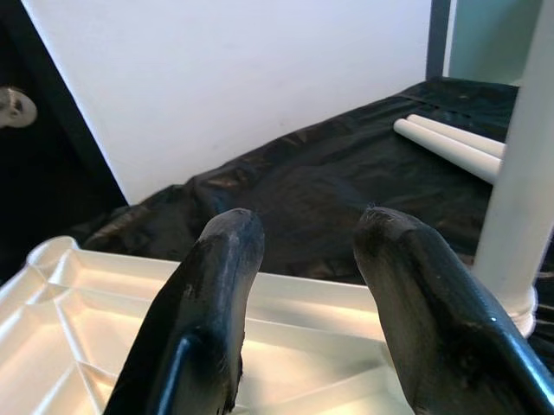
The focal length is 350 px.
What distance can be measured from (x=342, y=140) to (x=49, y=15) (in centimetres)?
44.1

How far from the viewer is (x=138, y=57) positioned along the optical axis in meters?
0.510

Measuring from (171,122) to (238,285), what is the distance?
55.2 centimetres

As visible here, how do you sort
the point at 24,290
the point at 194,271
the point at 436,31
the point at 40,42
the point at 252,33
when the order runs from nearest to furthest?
the point at 194,271, the point at 24,290, the point at 40,42, the point at 252,33, the point at 436,31

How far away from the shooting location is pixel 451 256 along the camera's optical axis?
67 millimetres

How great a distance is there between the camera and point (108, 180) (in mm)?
561

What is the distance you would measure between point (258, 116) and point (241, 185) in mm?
178

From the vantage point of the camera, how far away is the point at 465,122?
54.3 centimetres

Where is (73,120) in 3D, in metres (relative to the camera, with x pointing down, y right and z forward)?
(-0.128, -0.309, 0.506)

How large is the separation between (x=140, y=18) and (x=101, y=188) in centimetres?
26.5

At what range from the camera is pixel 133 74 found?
51.7 centimetres

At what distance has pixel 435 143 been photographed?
48.3cm

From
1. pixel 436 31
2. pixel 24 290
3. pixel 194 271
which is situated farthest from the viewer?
pixel 436 31

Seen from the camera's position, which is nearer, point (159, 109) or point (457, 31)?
point (159, 109)

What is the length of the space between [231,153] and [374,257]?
0.573m

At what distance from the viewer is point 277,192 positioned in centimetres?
48.2

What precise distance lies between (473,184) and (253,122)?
381 millimetres

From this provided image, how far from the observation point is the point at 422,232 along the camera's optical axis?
7.4cm

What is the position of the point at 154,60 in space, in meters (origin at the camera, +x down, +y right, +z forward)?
(-0.222, -0.195, 0.523)

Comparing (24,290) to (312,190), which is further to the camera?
(312,190)

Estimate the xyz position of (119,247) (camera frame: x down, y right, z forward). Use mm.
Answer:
(52, -207, 438)

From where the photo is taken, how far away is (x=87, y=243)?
46.1cm

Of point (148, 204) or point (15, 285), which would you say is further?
point (148, 204)
